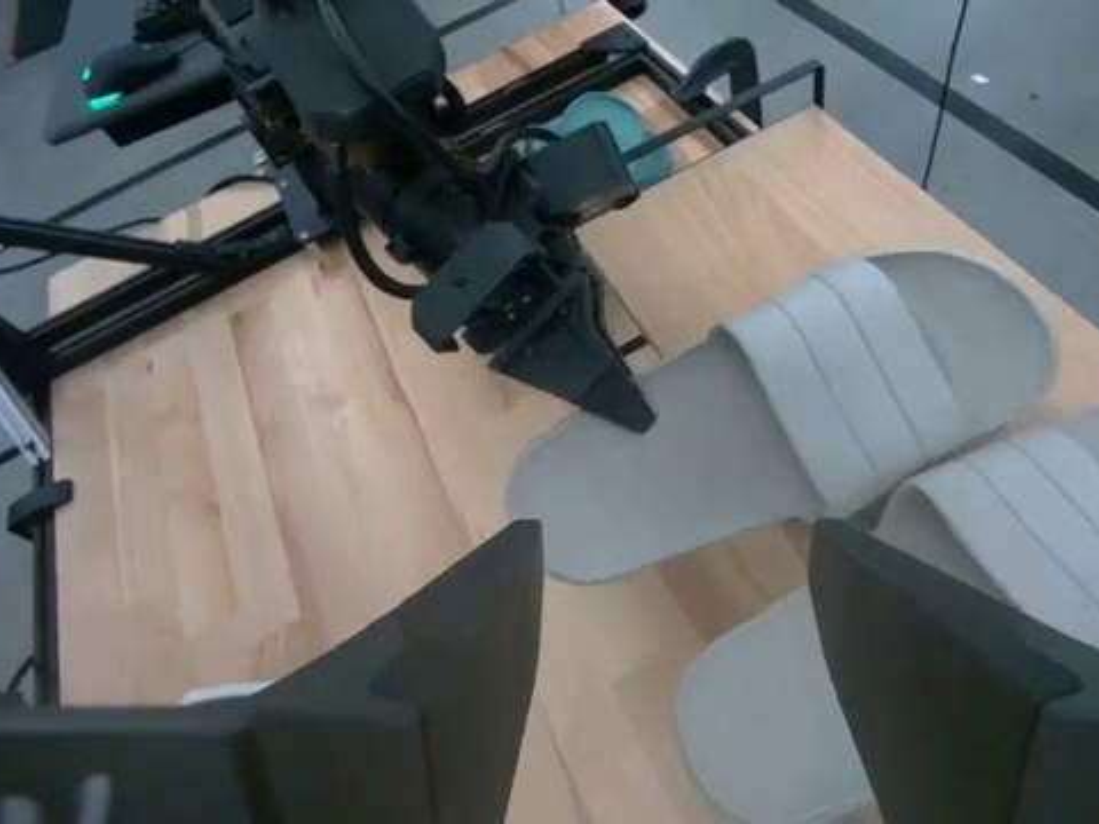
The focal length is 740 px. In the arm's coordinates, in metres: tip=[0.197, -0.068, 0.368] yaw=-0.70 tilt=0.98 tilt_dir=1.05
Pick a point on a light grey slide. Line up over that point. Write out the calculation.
Light grey slide: pixel (884, 362)
Where the gripper would land: (807, 816)
Error right in the image ~ 0.061 m
Error up in the image ~ 0.149 m
Image right, in the arm's axes = (cos(yaw), sin(yaw)) = (cos(-0.70), sin(-0.70)) = (0.765, -0.644)
Image up, in the arm's axes = (-sin(yaw), cos(yaw)) = (0.644, 0.765)
Move = error right * image right + error up * image up = 0.061 * (0.765, -0.644) + 0.149 * (0.644, 0.765) = (0.143, 0.075) m
Goal = tip + move = (0.197, -0.068) + (0.143, 0.075) = (0.340, 0.007) m
Length of the move = sqrt(0.143**2 + 0.075**2) = 0.161 m
Lined up before the move (within 0.02 m)? 0.161 >= 0.02, so no
